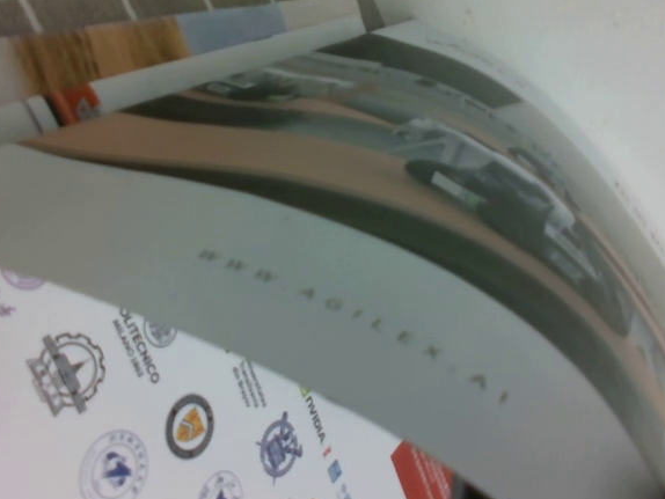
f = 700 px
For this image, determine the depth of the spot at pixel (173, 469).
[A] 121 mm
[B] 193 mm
B
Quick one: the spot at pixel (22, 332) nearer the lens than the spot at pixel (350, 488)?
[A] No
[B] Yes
B
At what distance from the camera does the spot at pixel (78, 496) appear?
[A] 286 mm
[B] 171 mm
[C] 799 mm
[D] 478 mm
B
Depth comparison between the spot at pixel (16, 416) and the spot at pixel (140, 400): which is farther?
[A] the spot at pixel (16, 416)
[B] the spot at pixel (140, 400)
B
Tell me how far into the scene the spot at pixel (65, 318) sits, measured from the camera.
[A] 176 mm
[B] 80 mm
A
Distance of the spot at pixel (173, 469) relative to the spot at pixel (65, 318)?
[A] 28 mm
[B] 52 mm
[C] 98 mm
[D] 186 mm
B
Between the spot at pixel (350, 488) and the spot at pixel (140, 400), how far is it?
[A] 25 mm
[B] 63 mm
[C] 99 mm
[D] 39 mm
C
